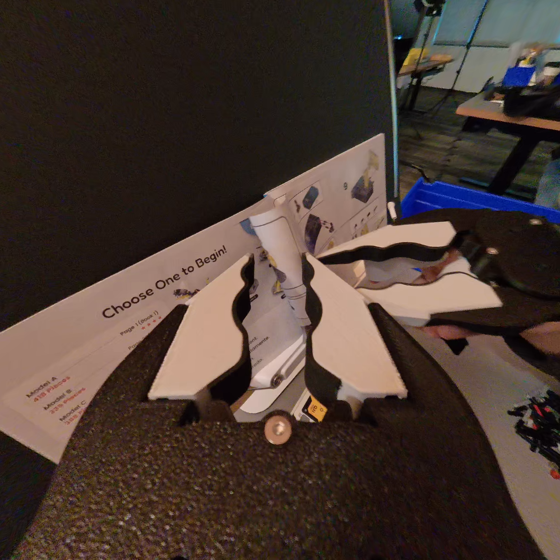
- What's the camera's distance to the blue plastic bin @ column 454, row 197? Answer in cm.
- The depth is 53.5 cm.
- What's the camera's distance to the black leg @ column 518, row 159? Answer in cm.
- The depth is 128.1 cm.
- What's the camera's distance to the tall black partition panel @ column 181, row 106? Answer in cm.
- The depth is 12.5 cm.
- What's the camera's distance to the spot at pixel column 344, row 61? Answer in cm.
- The depth is 20.4 cm.
- What's the camera's distance to the spot at pixel column 493, row 405? Answer in cm.
- The depth is 31.3 cm.
- What's the camera's distance to the spot at pixel column 272, row 223? Answer in cm.
- The depth is 13.8 cm.
